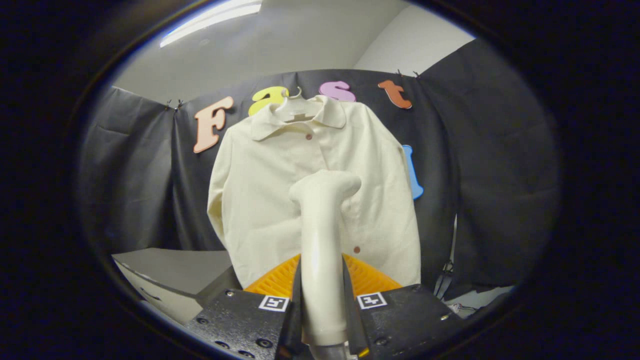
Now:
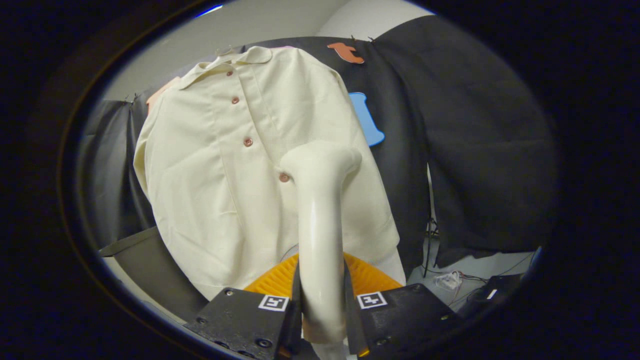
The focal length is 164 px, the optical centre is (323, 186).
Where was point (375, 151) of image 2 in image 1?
[416, 204]
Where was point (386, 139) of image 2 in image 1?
[424, 193]
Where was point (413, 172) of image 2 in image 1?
[443, 222]
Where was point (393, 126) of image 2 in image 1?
[432, 180]
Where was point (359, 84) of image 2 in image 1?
[406, 132]
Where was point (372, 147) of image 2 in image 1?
[412, 199]
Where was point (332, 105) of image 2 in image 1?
[399, 188]
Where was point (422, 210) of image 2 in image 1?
[444, 254]
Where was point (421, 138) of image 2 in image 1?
[455, 190]
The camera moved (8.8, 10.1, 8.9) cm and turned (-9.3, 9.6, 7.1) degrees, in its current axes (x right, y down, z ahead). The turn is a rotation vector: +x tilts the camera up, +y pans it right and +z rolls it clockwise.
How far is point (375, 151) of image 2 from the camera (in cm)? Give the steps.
Match in image 1: (416, 204)
Lens distortion: too large to triangulate
Depth: about 66.0 cm
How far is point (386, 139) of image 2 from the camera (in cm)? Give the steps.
Match in image 1: (424, 193)
Lens distortion: too large to triangulate
Depth: about 66.0 cm
